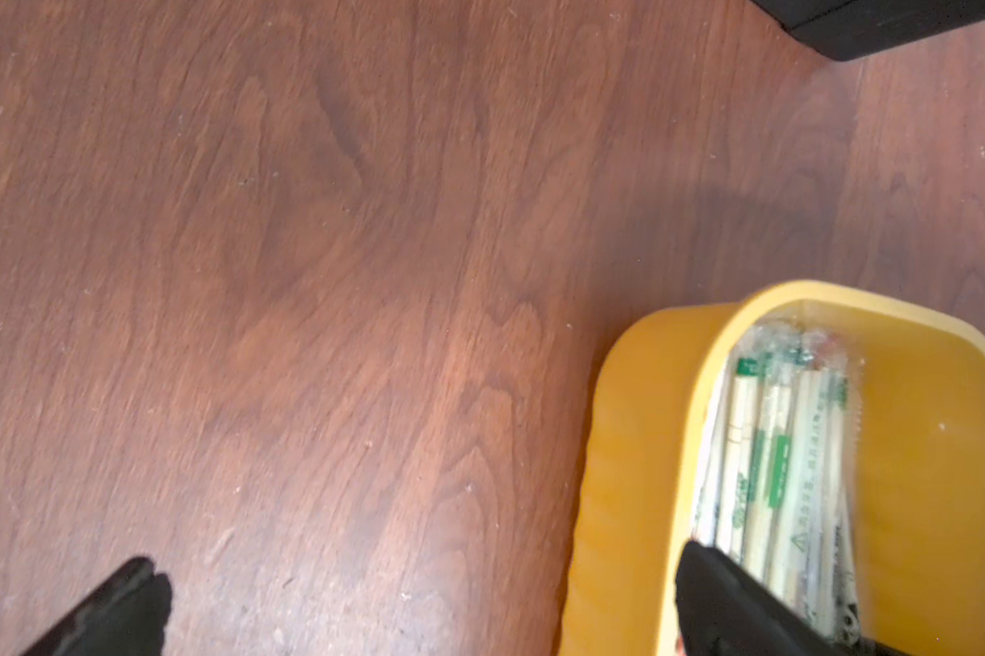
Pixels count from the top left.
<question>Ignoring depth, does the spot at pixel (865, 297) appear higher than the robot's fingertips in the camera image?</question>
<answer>yes</answer>
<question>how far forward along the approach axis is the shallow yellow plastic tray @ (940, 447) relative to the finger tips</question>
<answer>approximately 0.103 meters</answer>
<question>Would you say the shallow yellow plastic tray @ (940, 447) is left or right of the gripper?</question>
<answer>right</answer>
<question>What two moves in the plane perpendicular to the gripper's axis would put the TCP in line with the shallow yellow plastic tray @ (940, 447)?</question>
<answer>right: 0.211 meters / down: 0.079 meters</answer>
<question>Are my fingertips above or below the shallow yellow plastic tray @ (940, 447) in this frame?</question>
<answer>below</answer>
